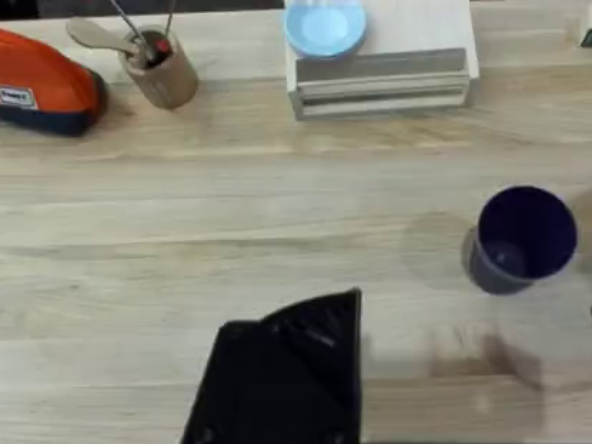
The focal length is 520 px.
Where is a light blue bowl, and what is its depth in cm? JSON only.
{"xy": [324, 27], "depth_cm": 49.7}
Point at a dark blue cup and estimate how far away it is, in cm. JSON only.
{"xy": [527, 234], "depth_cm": 46.8}
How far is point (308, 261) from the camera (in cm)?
50.4
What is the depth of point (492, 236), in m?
0.492
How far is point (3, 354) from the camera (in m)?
0.488
